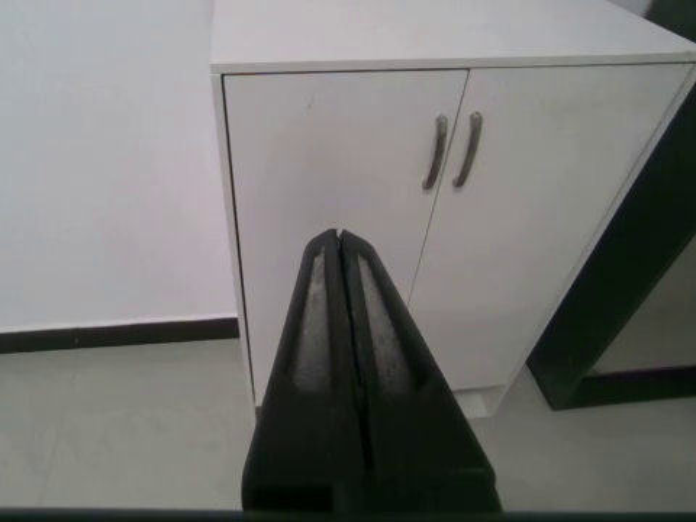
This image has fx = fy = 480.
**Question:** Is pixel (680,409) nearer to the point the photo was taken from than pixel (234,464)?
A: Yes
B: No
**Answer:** B

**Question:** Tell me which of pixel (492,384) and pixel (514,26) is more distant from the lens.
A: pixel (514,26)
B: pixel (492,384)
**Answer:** B

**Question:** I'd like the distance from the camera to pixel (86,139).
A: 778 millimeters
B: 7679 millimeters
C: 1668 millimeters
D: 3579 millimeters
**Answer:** A

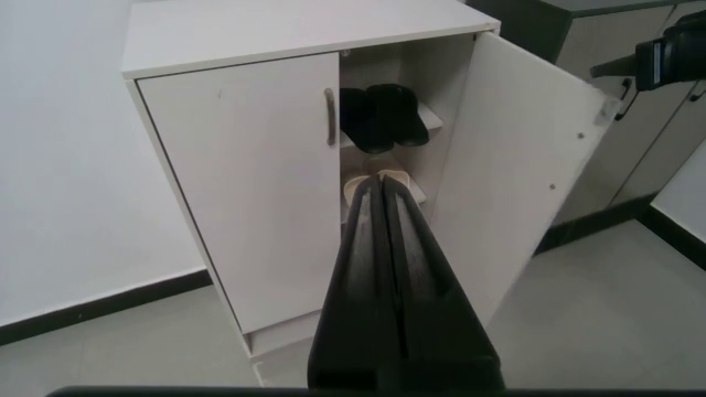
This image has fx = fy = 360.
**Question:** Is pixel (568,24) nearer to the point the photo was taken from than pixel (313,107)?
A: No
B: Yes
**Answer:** A

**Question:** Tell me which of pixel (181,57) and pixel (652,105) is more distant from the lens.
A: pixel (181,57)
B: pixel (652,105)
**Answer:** B

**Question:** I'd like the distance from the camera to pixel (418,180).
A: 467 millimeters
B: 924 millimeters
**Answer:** B

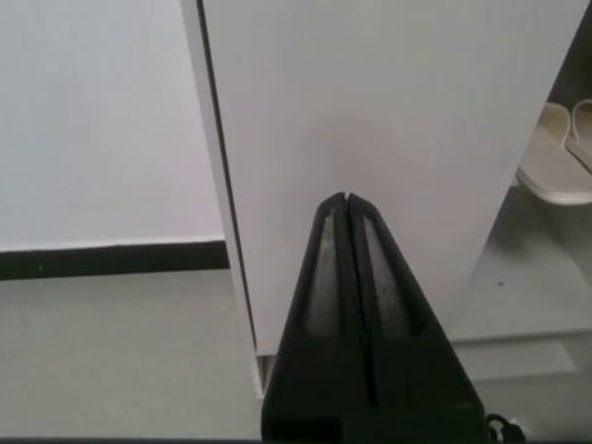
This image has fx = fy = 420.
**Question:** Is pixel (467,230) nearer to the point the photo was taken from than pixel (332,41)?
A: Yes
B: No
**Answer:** B

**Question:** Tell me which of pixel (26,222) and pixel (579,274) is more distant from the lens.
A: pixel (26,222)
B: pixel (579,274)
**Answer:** A

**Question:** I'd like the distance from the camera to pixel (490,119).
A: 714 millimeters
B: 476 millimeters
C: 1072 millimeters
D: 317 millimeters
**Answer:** D

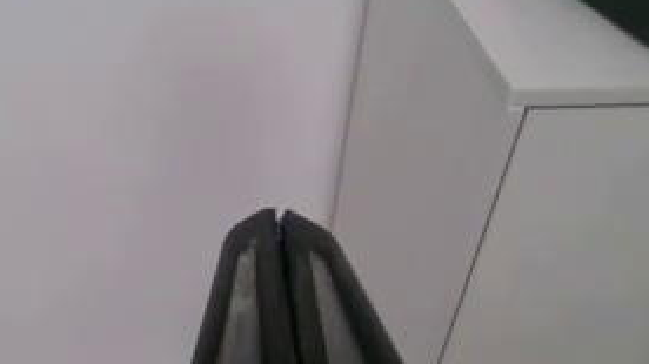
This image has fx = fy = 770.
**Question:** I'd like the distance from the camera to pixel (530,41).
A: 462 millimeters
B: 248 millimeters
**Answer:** A

